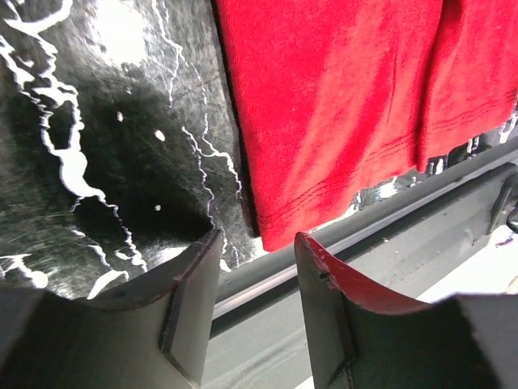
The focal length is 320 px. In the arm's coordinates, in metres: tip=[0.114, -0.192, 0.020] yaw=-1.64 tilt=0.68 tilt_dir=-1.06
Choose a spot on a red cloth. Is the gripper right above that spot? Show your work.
Red cloth: at (335, 79)
Where the gripper would land: (242, 225)
Offset right in the picture ≈ 0.047 m
Offset up in the picture ≈ 0.067 m
Picture right, in the arm's axes = (cos(yaw), sin(yaw)) = (cos(-1.64), sin(-1.64)) = (-0.069, -0.998)
Picture up, in the arm's axes = (-sin(yaw), cos(yaw)) = (0.998, -0.069)
Move = offset right * picture right + offset up * picture up = 0.047 * (-0.069, -0.998) + 0.067 * (0.998, -0.069) = (0.064, -0.052) m
New position = tip + move = (0.114, -0.192) + (0.064, -0.052) = (0.178, -0.244) m
Length of the move = sqrt(0.064^2 + (-0.052)^2) = 0.082 m
Lined up (within 0.02 m)? 0.082 >= 0.02, so no
